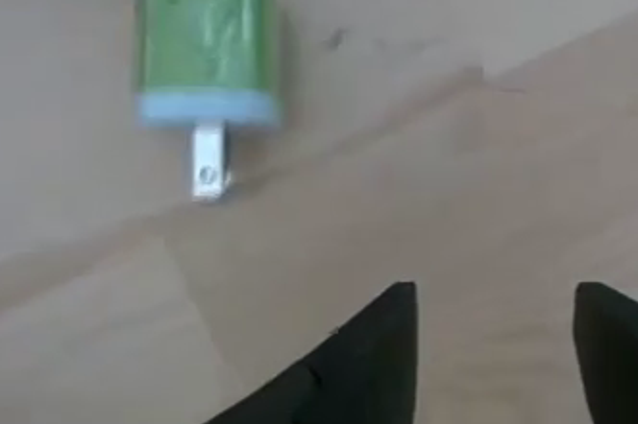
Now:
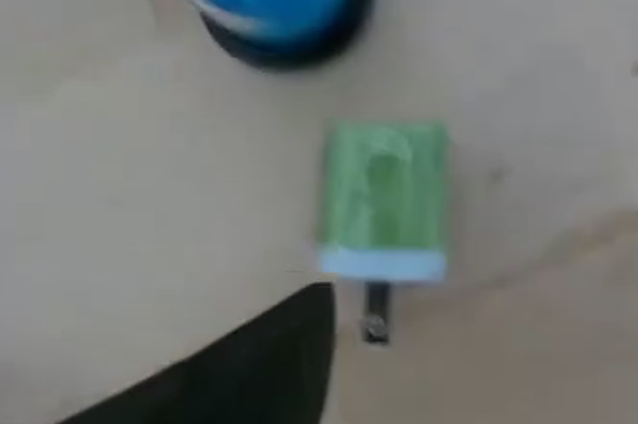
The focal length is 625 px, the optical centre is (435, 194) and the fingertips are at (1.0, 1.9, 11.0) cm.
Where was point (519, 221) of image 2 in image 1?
[361, 85]
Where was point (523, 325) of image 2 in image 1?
[371, 189]
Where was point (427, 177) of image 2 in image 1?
[250, 15]
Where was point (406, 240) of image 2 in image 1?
[231, 81]
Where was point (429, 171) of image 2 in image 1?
[252, 9]
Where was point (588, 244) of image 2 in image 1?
[431, 104]
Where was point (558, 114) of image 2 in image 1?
out of view
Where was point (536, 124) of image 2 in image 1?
out of view
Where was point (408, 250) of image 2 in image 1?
[235, 91]
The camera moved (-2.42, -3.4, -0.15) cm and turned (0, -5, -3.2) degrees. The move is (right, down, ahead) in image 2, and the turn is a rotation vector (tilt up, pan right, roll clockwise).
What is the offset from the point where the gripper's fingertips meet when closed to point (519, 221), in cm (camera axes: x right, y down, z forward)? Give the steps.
In image 1: (361, 85)
Lens distortion: small
Without the rotation = (361, 85) rotated by (0, 5, 3.2) degrees = (422, 83)
Parallax in y = 83 − 221 = -138 px
Pixels from centre = 83 − 194 = -111 px
Depth = (focal length × move down − pixels from centre × move ahead) ÷ parallax = (625 × (-3.4) − (-111) × (-0.15)) ÷ (-138) = (-2125 − 16.65) ÷ (-138) = -2141.65 ÷ (-138) = 15.5 cm
Right of the camera = (x − centre x) × depth ÷ focal length = (519 − 435) × 15.5 ÷ 625 = 2.1 cm
Down from the camera = (y − centre y) × depth ÷ focal length = (221 − 194) × 15.5 ÷ 625 = 0.7 cm
From the fingertips = (right, down, depth) − fingertips = (2.1, 0.7, 15.5) − (1.0, 1.9, 11.0) = (1.1, -1.2, 4.5) cm
Is that point where the fingertips would close? no
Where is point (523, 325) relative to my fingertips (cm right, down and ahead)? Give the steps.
In image 1: (371, 189)
Lens distortion: small
Without the rotation = (371, 189) rotated by (0, 5, 3.2) degrees = (426, 187)
Parallax in y = 187 − 325 = -138 px
Pixels from centre = 187 − 194 = -7 px
Depth = (focal length × move down − pixels from centre × move ahead) ÷ parallax = (625 × (-3.4) − (-7) × (-0.15)) ÷ (-138) = (-2125 − 1.05) ÷ (-138) = -2126.05 ÷ (-138) = 15.4 cm
Right of the camera = (x − centre x) × depth ÷ focal length = (523 − 435) × 15.4 ÷ 625 = 2.2 cm
Down from the camera = (y − centre y) × depth ÷ focal length = (325 − 194) × 15.4 ÷ 625 = 3.2 cm
From the fingertips = (right, down, depth) − fingertips = (2.2, 3.2, 15.4) − (1.0, 1.9, 11.0) = (1.2, 1.3, 4.4) cm
Is that point where the fingertips would close? no
